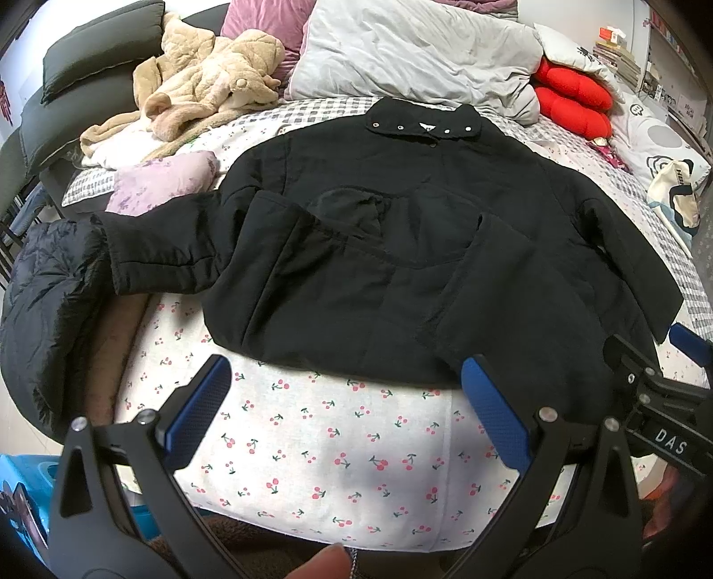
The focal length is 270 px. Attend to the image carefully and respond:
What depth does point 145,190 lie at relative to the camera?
0.401 meters

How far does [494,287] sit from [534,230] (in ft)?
0.909

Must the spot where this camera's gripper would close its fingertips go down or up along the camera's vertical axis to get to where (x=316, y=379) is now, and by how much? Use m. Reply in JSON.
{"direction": "down", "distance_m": 0.059}

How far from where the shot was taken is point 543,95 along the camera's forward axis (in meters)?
0.615

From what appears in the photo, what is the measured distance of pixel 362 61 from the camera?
0.600m

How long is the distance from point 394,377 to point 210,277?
0.249m

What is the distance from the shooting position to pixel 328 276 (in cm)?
26.7

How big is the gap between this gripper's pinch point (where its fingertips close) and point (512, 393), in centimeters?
7.9

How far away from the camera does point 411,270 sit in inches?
10.36

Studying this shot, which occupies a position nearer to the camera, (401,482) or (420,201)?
(401,482)

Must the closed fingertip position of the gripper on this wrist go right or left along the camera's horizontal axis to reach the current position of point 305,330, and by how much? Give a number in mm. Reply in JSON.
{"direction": "left", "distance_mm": 39}

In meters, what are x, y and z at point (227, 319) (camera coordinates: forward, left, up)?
(0.256, 0.121, -0.036)

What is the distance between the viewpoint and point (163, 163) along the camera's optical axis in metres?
0.446

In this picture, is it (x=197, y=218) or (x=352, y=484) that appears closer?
(x=352, y=484)

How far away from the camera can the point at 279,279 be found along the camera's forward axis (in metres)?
0.254

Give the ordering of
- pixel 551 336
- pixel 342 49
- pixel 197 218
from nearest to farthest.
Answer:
1. pixel 551 336
2. pixel 197 218
3. pixel 342 49

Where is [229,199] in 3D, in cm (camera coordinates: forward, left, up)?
(38.4, 18.3, 13.0)

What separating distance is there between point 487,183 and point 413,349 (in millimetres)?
355

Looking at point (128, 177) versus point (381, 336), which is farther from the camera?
point (128, 177)

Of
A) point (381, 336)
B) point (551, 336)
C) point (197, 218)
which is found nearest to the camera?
point (551, 336)

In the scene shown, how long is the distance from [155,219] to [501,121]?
2.870ft

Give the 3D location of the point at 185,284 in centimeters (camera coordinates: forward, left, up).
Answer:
(29.6, 19.9, -0.2)

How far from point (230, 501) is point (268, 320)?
0.630ft

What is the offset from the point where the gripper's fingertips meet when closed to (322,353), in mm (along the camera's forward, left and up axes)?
(112, 22, -29)

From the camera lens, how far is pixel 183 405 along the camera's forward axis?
7.2cm

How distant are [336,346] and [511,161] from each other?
48.8 cm

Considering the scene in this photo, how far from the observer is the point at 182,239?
32.8cm
